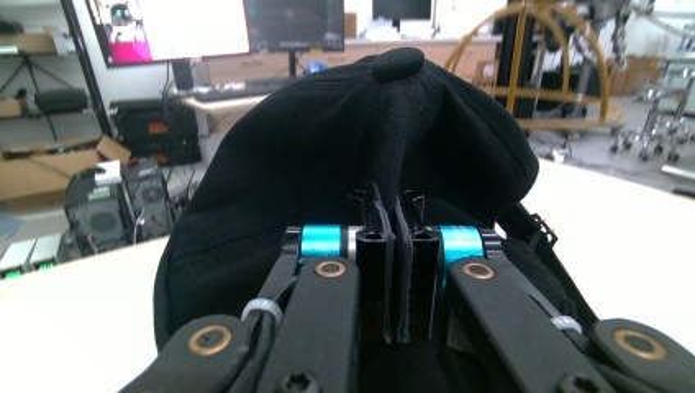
Operator: At what distance from the camera does pixel (386, 38) appear in metres?
Robot: Roughly 3.01 m
Operator: At what distance from the camera does pixel (633, 67) appear in metres?
Robot: Roughly 4.17 m
Operator: At what distance from the camera does pixel (376, 261) appear in metres?
Robot: Roughly 0.08 m
